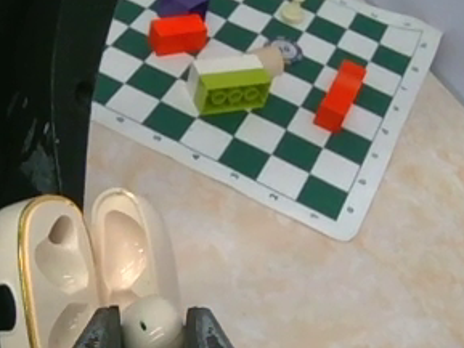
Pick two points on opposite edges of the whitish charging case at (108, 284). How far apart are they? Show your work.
Physical size ≈ 4.3 cm
Opposite edges: (12, 295), (175, 277)
Apparent size = √((175 − 12)² + (295 − 277)²) = 164 px
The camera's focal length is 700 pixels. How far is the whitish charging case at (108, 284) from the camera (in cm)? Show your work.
Distance = focal length × physical size ÷ apparent size = 700 × 4.3 ÷ 164 = 18.4 cm
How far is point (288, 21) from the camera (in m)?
0.732
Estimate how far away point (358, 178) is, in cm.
61.1
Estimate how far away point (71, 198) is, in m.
0.203
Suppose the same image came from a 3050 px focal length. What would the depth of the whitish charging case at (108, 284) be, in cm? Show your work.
Distance = focal length × physical size ÷ apparent size = 3050 × 4.3 ÷ 164 = 80.0 cm
